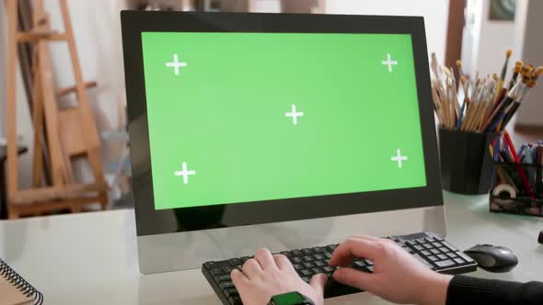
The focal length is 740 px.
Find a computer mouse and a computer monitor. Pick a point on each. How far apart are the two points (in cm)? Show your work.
Computer mouse: pixel (492, 257), depth ≈ 114.7 cm
Computer monitor: pixel (276, 132), depth ≈ 117.8 cm
Gap across the image ≈ 38.7 cm
Depth gap = 117.8 - 114.7 = 3.1 cm
Straight-line distance = √(gap across the image² + depth gap²) = √(38.7² + 3.1²) = 38.8 cm
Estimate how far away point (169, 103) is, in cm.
112.6
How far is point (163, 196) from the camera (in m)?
1.111
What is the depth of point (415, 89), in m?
1.256
